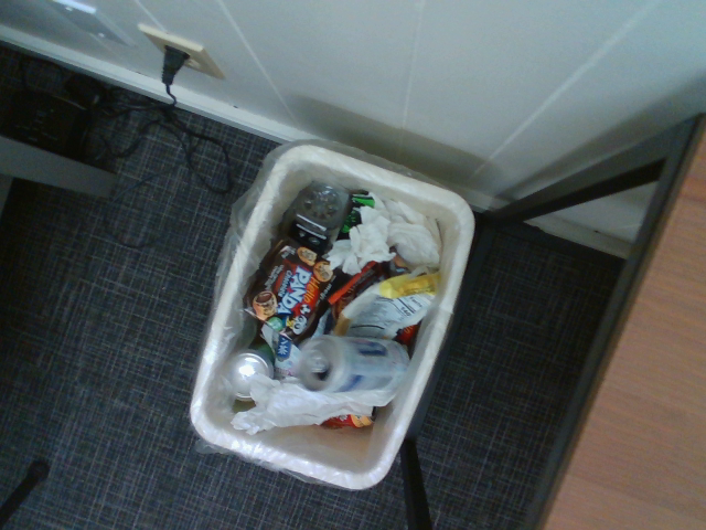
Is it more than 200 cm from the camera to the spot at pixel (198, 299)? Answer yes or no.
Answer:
no
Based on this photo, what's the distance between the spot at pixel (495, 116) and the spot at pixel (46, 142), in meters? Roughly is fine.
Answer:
0.74 m
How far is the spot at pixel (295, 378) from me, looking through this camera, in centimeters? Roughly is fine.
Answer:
73 cm
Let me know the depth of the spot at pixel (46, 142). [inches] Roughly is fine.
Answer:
40 in
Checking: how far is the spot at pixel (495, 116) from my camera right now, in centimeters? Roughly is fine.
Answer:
55 cm
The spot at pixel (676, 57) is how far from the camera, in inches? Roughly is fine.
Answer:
13 in
